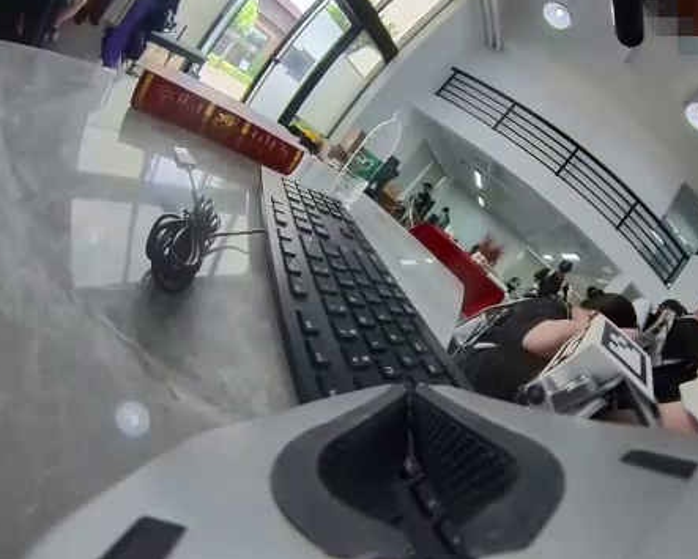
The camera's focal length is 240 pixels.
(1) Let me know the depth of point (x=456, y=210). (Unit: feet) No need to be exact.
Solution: Approximately 15 feet
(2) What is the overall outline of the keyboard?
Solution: The keyboard is a long, thin rectangle.
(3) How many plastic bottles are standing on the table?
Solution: There is one plastic bottle on the table.
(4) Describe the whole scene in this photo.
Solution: A tilted wide-angle view shows a glossy grey tabletop holding a black keyboard with a coiled cable, a thick dark red book and a clear bottle. Part of a gripper fills the bottom edge. Behind the table is a bright indoor space with large windows, people and an upper level with a black railing.
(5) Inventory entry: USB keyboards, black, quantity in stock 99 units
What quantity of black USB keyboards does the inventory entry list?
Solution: 99 units
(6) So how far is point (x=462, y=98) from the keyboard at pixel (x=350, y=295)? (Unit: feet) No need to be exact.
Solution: Approximately 16 feet
